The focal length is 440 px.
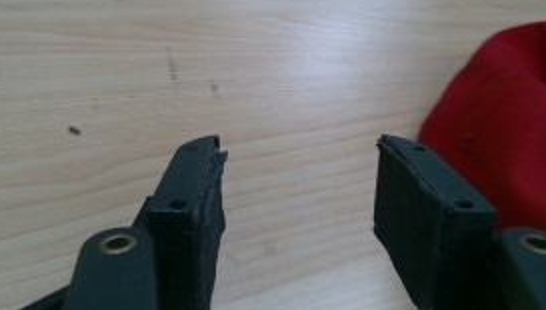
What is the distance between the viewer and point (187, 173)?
0.281ft

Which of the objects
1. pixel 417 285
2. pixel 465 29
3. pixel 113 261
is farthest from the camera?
pixel 465 29

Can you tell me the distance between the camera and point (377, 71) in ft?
0.92

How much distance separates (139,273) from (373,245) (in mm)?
150

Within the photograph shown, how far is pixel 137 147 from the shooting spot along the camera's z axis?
0.20 meters

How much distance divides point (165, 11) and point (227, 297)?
7.65 inches

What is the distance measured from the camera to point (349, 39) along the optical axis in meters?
0.30

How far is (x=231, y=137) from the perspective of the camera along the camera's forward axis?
8.69 inches

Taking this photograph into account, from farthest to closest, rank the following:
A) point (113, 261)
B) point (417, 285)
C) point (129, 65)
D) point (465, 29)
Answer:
1. point (465, 29)
2. point (129, 65)
3. point (417, 285)
4. point (113, 261)

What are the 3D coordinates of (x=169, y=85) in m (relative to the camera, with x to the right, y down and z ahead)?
(-0.057, -0.039, 0.236)

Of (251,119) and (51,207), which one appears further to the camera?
(251,119)

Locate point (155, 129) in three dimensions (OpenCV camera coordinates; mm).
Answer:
(-59, -13, 214)

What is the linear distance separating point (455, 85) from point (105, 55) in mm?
196

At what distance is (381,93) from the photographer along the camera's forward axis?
0.27 meters

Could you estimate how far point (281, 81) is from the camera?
25.5cm

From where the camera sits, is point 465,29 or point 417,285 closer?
point 417,285

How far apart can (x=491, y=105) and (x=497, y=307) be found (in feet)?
0.52

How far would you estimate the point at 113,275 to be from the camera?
0.199ft

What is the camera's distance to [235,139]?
8.66 inches

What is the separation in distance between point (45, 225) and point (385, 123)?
18.0 cm

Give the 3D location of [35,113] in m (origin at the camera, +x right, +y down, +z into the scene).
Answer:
(-0.117, -0.021, 0.207)

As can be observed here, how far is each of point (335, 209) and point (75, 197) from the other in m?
0.12

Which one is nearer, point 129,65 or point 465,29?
point 129,65
